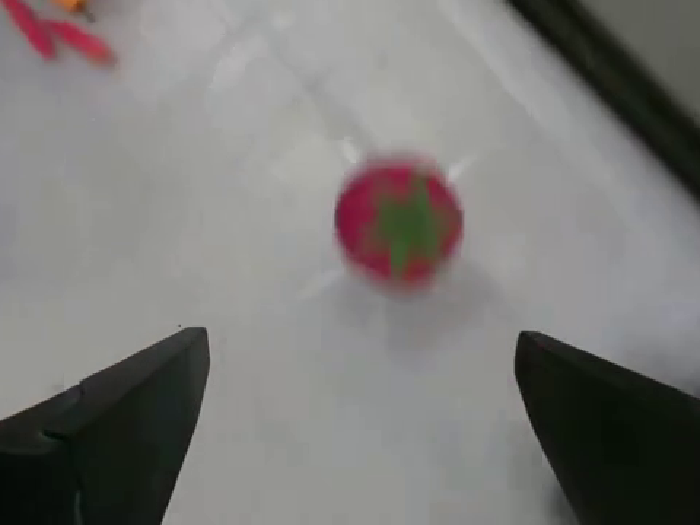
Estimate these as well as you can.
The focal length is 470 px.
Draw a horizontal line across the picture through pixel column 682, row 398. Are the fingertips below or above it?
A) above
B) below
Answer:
A) above
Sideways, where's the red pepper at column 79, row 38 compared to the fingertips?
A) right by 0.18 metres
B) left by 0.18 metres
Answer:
B) left by 0.18 metres
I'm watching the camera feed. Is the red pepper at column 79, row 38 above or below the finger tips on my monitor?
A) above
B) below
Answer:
A) above
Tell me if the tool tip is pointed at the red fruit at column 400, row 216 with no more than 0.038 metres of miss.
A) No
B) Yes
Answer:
B) Yes
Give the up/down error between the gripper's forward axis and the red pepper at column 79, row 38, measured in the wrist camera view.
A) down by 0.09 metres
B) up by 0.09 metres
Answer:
B) up by 0.09 metres
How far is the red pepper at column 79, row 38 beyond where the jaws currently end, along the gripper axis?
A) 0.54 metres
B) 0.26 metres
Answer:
B) 0.26 metres
